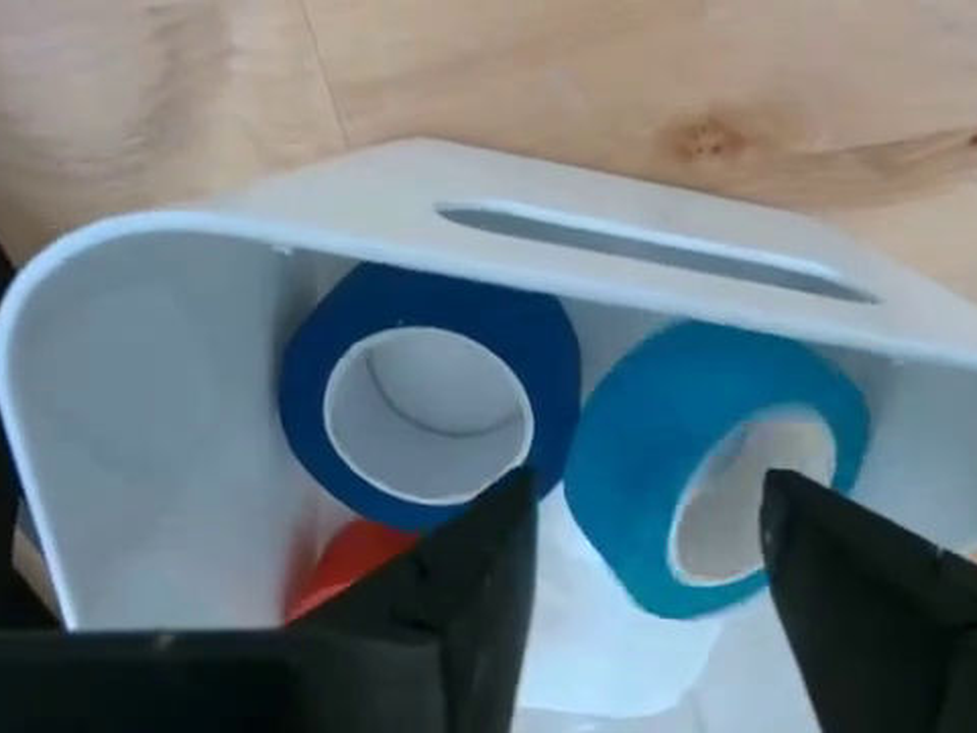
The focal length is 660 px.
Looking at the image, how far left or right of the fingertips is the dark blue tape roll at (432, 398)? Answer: Left 4.7cm
